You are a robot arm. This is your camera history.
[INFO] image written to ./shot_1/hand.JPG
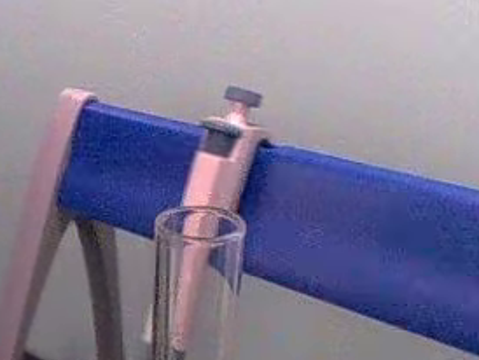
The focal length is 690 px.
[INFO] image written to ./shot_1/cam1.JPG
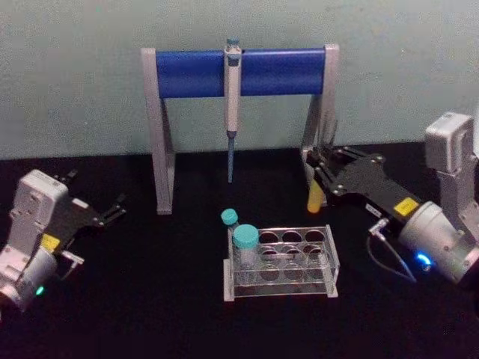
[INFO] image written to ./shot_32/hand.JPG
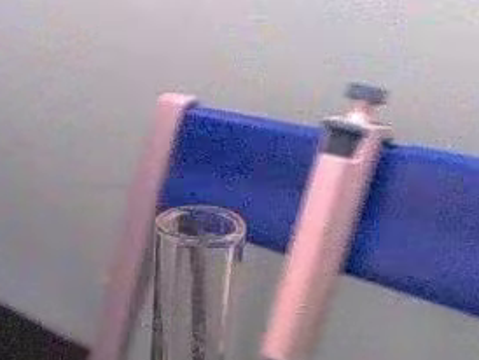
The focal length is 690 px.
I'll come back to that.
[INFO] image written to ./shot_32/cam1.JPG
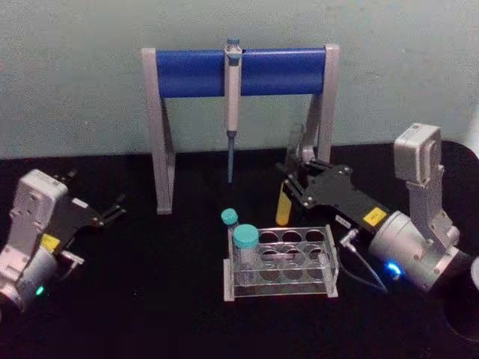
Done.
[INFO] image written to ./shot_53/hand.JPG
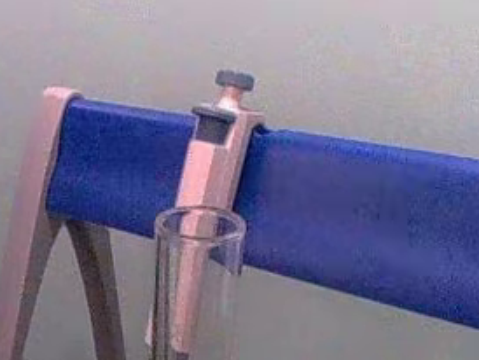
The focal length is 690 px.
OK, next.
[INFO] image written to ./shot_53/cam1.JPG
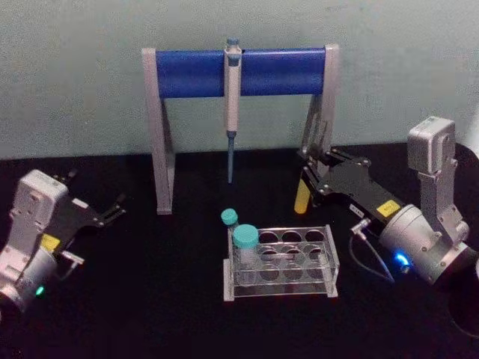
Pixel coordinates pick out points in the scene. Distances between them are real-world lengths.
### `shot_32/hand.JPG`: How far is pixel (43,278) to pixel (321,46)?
38.2 cm

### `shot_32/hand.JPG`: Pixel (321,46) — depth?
47.6 cm

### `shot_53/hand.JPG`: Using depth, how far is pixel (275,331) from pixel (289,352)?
1.7 cm

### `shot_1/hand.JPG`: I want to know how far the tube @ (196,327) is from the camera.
12.5 cm

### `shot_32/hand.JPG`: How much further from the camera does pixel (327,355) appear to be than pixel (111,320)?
8.5 cm

